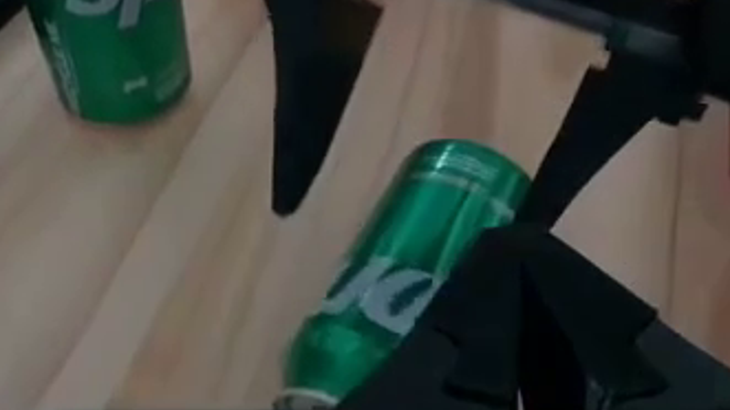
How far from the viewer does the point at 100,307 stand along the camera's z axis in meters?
0.302

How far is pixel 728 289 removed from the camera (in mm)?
322

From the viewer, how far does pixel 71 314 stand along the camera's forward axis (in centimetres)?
30.0

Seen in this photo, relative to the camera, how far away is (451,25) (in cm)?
43.6

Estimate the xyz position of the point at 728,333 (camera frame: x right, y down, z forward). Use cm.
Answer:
(16.1, 5.7, 30.7)

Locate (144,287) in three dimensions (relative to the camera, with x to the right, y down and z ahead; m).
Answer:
(-0.089, 0.033, 0.308)

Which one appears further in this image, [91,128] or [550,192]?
[91,128]

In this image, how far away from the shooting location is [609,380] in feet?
0.202

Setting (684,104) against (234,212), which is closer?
(684,104)

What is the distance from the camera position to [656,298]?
316mm

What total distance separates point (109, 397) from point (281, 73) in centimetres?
14.6

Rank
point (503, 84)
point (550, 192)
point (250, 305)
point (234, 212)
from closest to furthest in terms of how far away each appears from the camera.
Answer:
point (550, 192), point (250, 305), point (234, 212), point (503, 84)

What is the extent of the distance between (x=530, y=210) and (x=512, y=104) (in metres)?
0.210

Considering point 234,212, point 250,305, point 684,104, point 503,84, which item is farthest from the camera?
point 503,84

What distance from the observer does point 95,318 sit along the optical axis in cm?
29.9

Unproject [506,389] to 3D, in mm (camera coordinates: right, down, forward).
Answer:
(12, 15, 61)

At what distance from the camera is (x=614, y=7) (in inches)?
6.86

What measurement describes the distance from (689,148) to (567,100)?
72 millimetres

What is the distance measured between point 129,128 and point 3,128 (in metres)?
0.058

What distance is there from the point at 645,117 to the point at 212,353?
19.4 cm

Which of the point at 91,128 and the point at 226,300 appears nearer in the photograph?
the point at 226,300

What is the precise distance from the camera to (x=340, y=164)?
0.358 m

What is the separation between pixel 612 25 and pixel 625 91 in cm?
1.8
